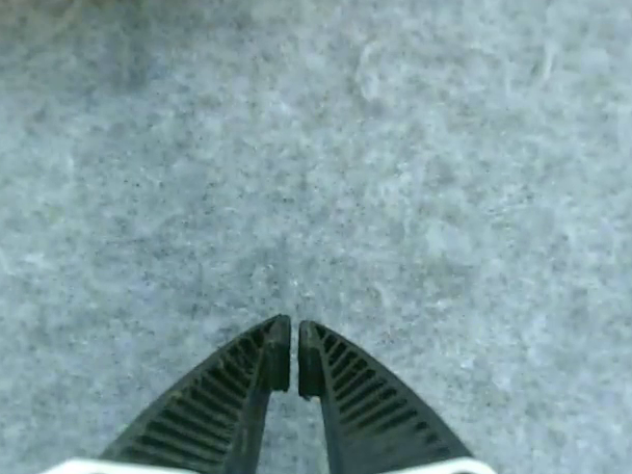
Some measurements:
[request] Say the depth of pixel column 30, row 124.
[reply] about 0.160 m
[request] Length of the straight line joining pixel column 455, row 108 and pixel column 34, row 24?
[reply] about 0.147 m
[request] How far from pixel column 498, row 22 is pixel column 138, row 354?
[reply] about 0.149 m
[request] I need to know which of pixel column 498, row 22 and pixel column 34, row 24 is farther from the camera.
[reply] pixel column 34, row 24
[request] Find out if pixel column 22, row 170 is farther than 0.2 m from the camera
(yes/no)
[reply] no
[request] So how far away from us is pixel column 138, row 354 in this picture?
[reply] about 0.142 m
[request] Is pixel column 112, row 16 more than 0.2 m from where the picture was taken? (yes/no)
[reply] no
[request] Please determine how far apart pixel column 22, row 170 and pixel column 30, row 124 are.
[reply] about 0.016 m
